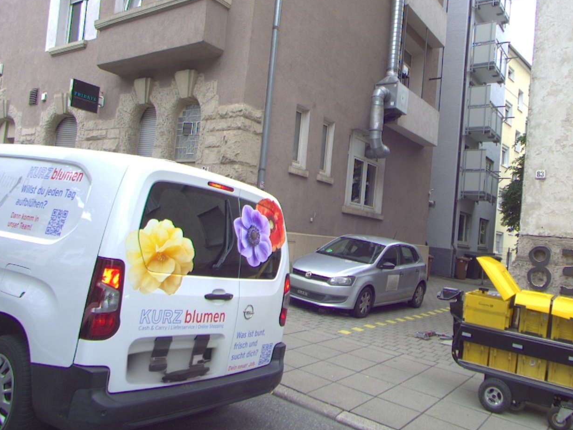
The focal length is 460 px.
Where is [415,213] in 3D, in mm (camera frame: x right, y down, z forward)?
(4273, -40, 14781)

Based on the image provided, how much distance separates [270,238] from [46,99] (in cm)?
1230

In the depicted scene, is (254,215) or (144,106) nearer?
(254,215)

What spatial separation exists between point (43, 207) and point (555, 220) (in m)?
5.17

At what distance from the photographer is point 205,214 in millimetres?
4429

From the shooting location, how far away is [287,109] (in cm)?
962

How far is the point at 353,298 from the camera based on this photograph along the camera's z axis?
26.2ft

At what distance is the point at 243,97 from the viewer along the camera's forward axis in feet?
28.5

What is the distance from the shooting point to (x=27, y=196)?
3.18m

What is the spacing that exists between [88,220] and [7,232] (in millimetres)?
815

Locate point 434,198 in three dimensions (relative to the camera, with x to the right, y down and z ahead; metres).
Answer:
(6.44, -0.69, 19.35)

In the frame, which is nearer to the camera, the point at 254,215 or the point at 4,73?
the point at 254,215

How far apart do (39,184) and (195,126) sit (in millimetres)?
6941

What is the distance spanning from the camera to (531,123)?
5.43 meters

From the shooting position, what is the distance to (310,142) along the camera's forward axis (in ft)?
33.7

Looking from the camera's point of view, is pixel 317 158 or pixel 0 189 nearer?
pixel 0 189

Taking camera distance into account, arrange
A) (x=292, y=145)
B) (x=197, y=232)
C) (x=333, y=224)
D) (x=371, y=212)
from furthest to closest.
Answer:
1. (x=371, y=212)
2. (x=333, y=224)
3. (x=292, y=145)
4. (x=197, y=232)

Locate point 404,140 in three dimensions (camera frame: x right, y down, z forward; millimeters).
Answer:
(3636, -2210, 13887)

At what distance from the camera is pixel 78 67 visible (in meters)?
12.7

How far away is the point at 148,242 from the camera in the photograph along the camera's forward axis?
2.71 metres

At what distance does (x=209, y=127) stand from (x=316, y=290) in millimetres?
3723

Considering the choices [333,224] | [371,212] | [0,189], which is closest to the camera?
[0,189]

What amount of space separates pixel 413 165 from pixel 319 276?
7.63 m
